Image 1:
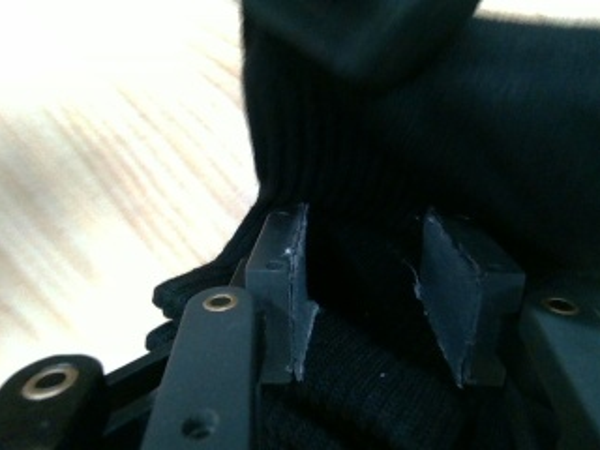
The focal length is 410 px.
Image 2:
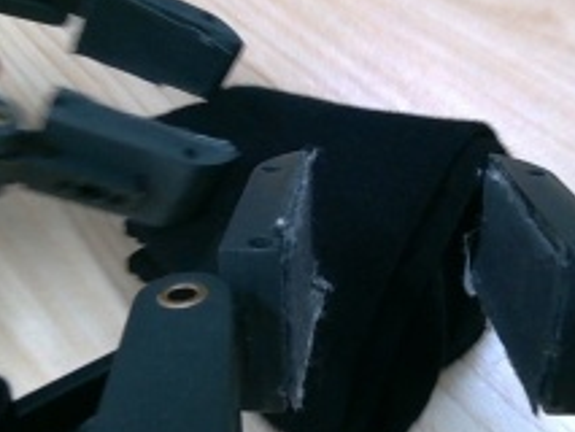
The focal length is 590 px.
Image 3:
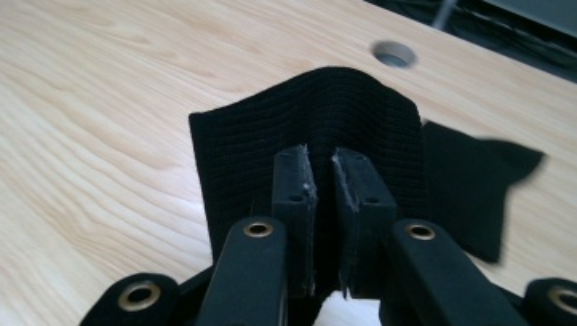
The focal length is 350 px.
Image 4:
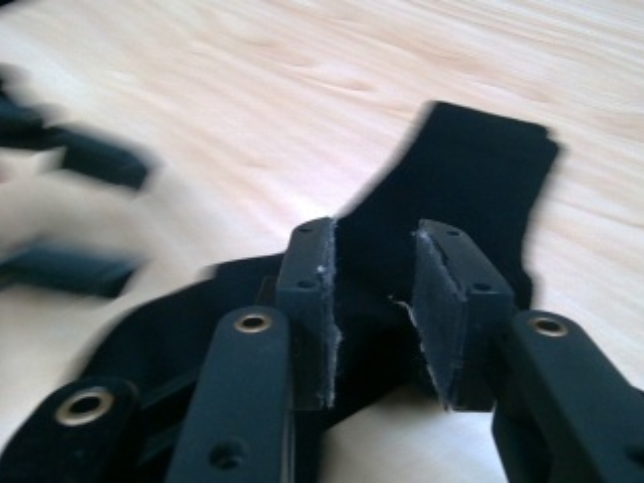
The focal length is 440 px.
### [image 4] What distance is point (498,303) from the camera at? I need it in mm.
73

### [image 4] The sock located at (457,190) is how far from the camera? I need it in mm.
224

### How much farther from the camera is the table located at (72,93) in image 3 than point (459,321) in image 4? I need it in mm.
217

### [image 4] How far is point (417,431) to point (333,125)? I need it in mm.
178

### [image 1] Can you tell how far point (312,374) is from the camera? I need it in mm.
87

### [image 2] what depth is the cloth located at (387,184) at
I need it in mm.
123

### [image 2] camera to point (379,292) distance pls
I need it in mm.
106

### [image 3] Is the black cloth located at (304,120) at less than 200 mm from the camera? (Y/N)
Y

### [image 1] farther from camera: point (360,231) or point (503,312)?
point (360,231)

